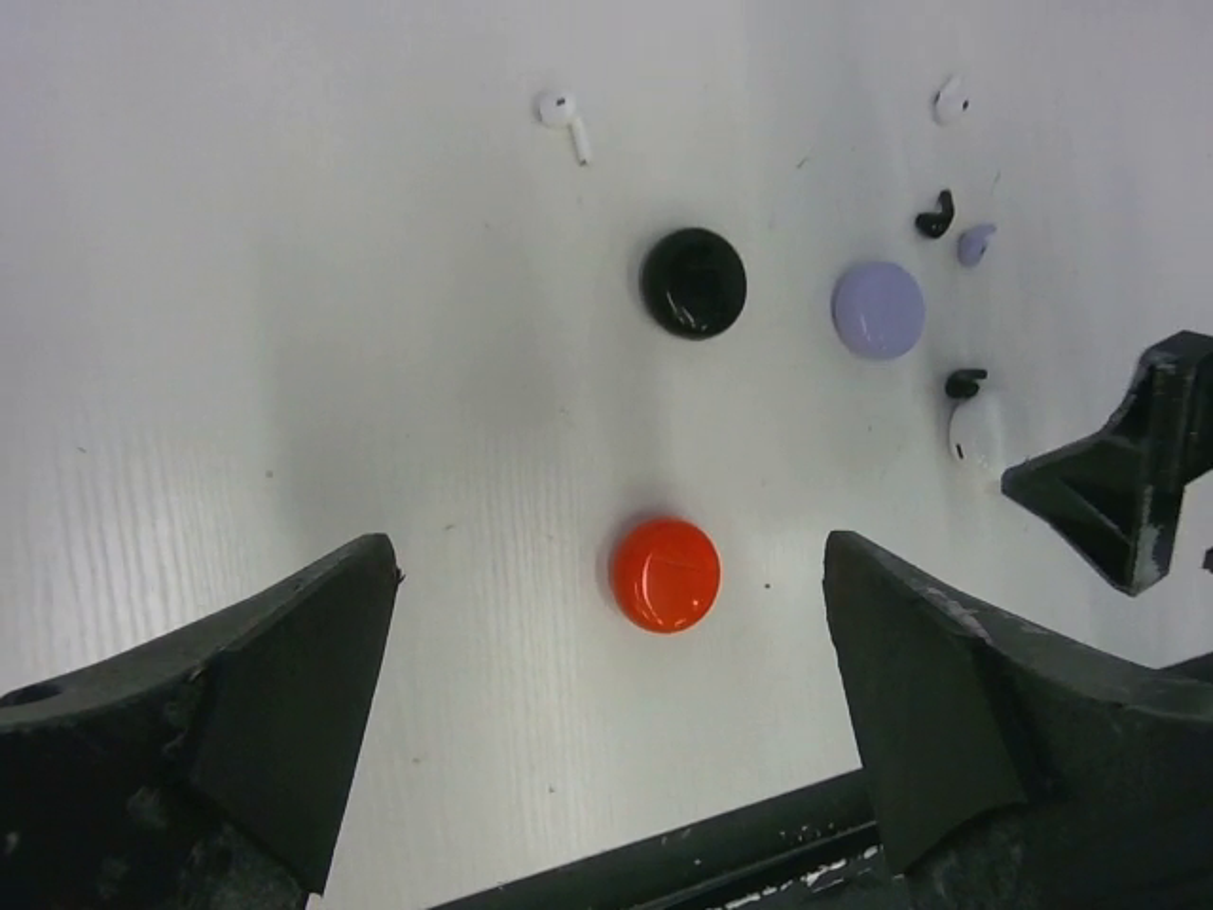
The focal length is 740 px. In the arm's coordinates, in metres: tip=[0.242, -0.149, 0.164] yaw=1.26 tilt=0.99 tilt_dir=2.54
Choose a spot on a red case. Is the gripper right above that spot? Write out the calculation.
Red case: at (664, 575)
Where the gripper would land: (452, 519)
Gap right in the image ≈ 0.084 m
Gap up in the image ≈ -0.024 m
Image right, in the arm's axes = (cos(yaw), sin(yaw)) = (cos(1.26), sin(1.26)) = (0.306, 0.952)
Image up, in the arm's axes = (-sin(yaw), cos(yaw)) = (-0.952, 0.306)
Move = gap right × image right + gap up × image up = 0.084 × (0.306, 0.952) + (-0.024) × (-0.952, 0.306) = (0.049, 0.073) m
New position = tip + move = (0.242, -0.149) + (0.049, 0.073) = (0.291, -0.076) m
Distance to move = √(0.049² + 0.073²) = 0.088 m
Lined up (within 0.02 m)? 0.088 ≥ 0.02, so no
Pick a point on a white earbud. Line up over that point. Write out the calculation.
White earbud: at (563, 118)
Where the gripper would land: (452, 519)
Gap right in the image ≈ 0.044 m
Gap up in the image ≈ 0.166 m
Image right, in the arm's axes = (cos(yaw), sin(yaw)) = (cos(1.26), sin(1.26)) = (0.306, 0.952)
Image up, in the arm's axes = (-sin(yaw), cos(yaw)) = (-0.952, 0.306)
Move = gap right × image right + gap up × image up = 0.044 × (0.306, 0.952) + 0.166 × (-0.952, 0.306) = (-0.145, 0.093) m
New position = tip + move = (0.242, -0.149) + (-0.145, 0.093) = (0.097, -0.056) m
Distance to move = √((-0.145)² + 0.093²) = 0.172 m
Lined up before moving (within 0.02 m)? 0.172 ≥ 0.02, so no
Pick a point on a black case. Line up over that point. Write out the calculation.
Black case: at (692, 283)
Where the gripper would land: (452, 519)
Gap right in the image ≈ 0.099 m
Gap up in the image ≈ 0.099 m
Image right, in the arm's axes = (cos(yaw), sin(yaw)) = (cos(1.26), sin(1.26)) = (0.306, 0.952)
Image up, in the arm's axes = (-sin(yaw), cos(yaw)) = (-0.952, 0.306)
Move = gap right × image right + gap up × image up = 0.099 × (0.306, 0.952) + 0.099 × (-0.952, 0.306) = (-0.064, 0.125) m
New position = tip + move = (0.242, -0.149) + (-0.064, 0.125) = (0.178, -0.024) m
Distance to move = √((-0.064)² + 0.125²) = 0.140 m
Lined up before moving (within 0.02 m)? 0.140 ≥ 0.02, so no
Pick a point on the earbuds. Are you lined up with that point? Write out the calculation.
Earbuds: at (933, 220)
Where the gripper would land: (452, 519)
Gap right in the image ≈ 0.250 m
Gap up in the image ≈ 0.152 m
Image right, in the arm's axes = (cos(yaw), sin(yaw)) = (cos(1.26), sin(1.26)) = (0.306, 0.952)
Image up, in the arm's axes = (-sin(yaw), cos(yaw)) = (-0.952, 0.306)
Move = gap right × image right + gap up × image up = 0.250 × (0.306, 0.952) + 0.152 × (-0.952, 0.306) = (-0.068, 0.285) m
New position = tip + move = (0.242, -0.149) + (-0.068, 0.285) = (0.174, 0.136) m
Distance to move = √((-0.068)² + 0.285²) = 0.293 m
Lined up (within 0.02 m)? 0.293 ≥ 0.02, so no
